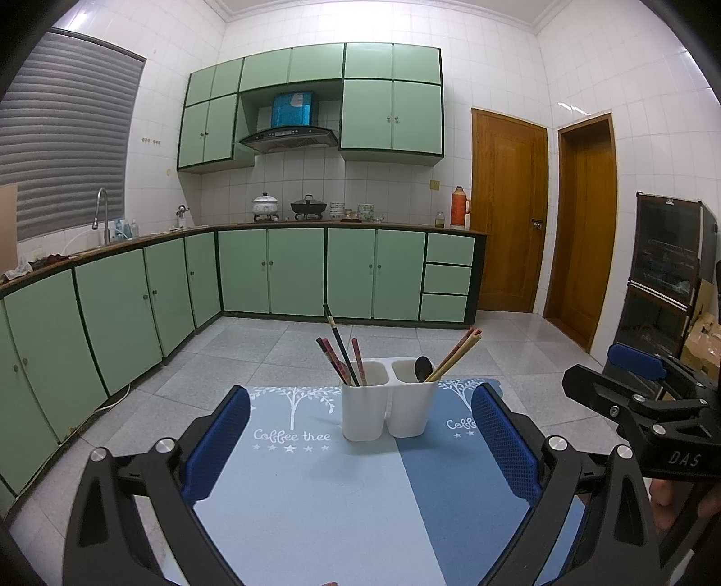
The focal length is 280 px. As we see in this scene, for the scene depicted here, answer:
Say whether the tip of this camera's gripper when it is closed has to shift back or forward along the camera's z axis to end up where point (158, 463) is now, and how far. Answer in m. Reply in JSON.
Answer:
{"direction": "back", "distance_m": 0.077}

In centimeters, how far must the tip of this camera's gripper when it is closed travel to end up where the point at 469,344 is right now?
26.7

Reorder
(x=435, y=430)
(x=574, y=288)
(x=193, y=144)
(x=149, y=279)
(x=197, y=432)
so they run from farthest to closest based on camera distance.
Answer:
(x=574, y=288) > (x=193, y=144) > (x=149, y=279) > (x=435, y=430) > (x=197, y=432)

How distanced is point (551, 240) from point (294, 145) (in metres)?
2.628

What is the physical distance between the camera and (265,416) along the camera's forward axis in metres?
0.453

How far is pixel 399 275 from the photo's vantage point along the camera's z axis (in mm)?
2020

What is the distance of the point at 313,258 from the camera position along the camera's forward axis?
6.615 feet

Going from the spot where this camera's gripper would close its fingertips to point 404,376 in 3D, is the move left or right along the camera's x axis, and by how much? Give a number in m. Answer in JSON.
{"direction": "right", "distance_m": 0.073}

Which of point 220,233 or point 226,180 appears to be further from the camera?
point 226,180

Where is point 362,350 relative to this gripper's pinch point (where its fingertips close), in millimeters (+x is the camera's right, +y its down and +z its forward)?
(17, 252, 1651)

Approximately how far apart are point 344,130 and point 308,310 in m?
1.433

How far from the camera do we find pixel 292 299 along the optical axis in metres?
2.138

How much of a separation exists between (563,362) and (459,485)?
1.853 meters

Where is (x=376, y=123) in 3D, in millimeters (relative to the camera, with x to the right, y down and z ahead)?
(117, -1369, 1736)

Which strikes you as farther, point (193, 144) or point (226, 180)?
point (226, 180)

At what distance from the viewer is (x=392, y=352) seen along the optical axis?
1.768 meters

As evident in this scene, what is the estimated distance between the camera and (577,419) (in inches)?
40.70

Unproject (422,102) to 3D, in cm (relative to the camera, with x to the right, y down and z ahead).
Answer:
(47.0, -155.6, 164.8)

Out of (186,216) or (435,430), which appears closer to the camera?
(435,430)

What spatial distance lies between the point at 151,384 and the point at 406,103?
2548 mm

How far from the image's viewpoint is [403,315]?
212.3cm

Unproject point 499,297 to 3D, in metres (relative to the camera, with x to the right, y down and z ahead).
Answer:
(1.429, -0.096, 2.576)

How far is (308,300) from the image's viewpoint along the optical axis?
2.136 meters

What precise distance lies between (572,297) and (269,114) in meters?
3.466

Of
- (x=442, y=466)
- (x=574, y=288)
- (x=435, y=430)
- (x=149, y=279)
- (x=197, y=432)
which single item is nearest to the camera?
(x=197, y=432)

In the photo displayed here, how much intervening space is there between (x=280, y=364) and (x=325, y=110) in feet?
7.292

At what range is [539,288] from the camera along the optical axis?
2.499 m
